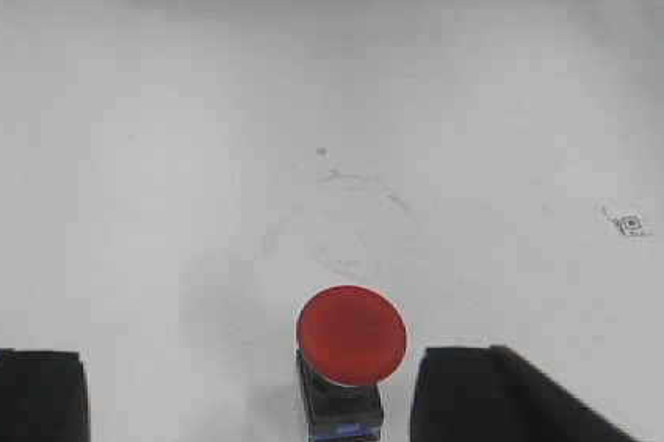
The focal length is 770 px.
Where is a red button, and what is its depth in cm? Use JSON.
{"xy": [350, 331], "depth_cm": 27.1}
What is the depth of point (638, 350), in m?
0.35
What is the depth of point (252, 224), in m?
0.40
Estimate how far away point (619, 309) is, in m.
0.37
